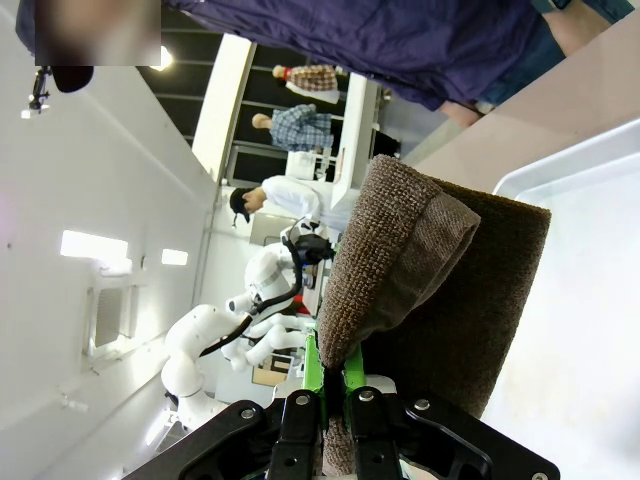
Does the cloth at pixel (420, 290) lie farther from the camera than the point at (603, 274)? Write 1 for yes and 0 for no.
0
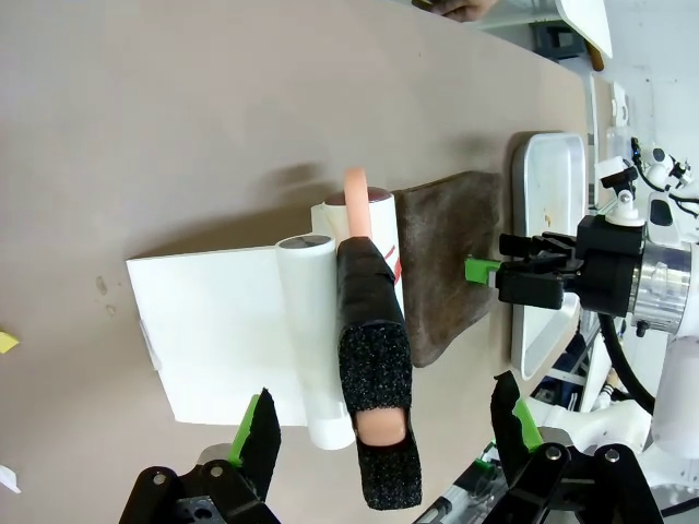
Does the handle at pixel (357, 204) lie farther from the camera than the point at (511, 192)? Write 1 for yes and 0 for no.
0
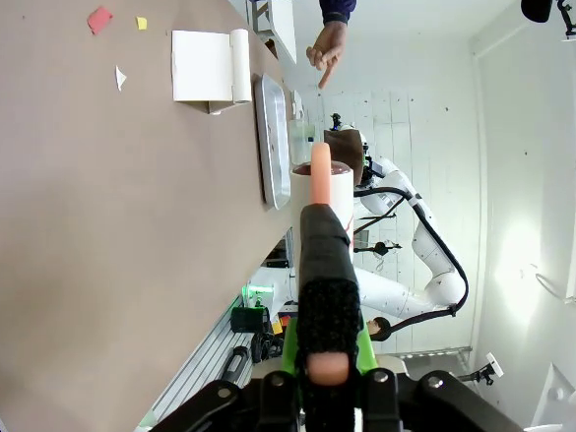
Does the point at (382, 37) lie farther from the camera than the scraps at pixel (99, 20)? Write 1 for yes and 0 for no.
1
